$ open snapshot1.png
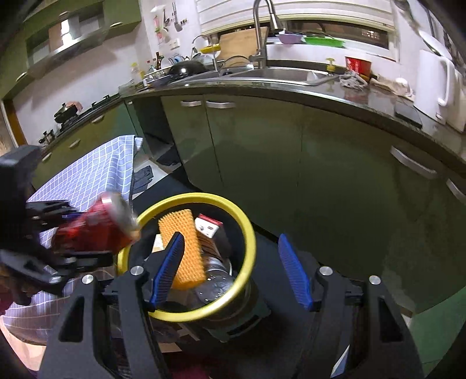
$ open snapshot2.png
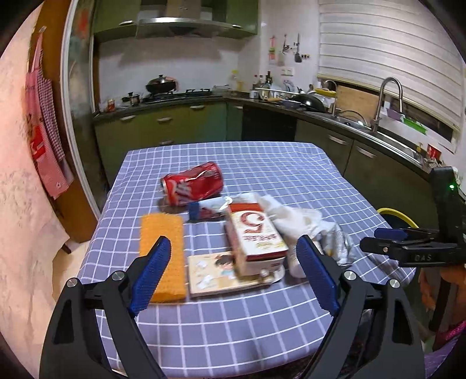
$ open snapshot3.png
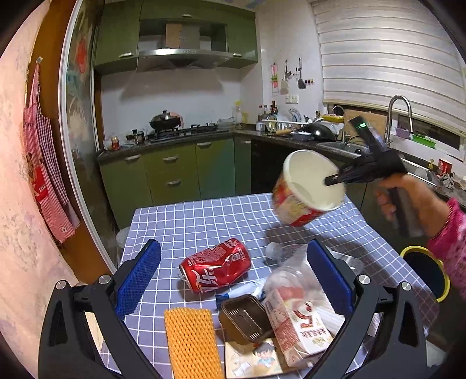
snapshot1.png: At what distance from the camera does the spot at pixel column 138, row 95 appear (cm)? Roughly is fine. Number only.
103
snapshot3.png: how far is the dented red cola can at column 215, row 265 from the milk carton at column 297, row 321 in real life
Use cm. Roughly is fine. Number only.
14
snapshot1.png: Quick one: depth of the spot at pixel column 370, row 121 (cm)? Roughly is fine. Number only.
27
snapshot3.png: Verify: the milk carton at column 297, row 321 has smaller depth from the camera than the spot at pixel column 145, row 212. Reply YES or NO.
YES.
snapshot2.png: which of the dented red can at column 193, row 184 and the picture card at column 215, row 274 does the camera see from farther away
dented red can
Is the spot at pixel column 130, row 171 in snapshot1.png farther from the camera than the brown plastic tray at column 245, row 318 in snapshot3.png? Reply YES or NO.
YES.
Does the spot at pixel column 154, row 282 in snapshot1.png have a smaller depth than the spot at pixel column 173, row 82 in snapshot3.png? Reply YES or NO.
YES.
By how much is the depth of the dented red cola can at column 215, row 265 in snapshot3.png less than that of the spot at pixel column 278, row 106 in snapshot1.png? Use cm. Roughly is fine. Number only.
18
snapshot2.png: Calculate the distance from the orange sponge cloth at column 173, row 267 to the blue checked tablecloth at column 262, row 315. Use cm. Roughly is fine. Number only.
12
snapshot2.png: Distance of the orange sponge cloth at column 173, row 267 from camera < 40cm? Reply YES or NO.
YES.
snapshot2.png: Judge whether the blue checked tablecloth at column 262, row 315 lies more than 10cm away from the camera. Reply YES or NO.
YES.
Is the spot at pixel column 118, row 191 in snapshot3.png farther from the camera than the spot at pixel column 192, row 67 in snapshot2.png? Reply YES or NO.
NO.
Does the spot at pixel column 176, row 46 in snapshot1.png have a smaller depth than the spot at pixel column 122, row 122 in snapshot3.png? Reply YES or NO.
YES.
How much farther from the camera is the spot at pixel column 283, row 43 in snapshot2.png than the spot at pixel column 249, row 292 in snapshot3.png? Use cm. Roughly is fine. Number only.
110
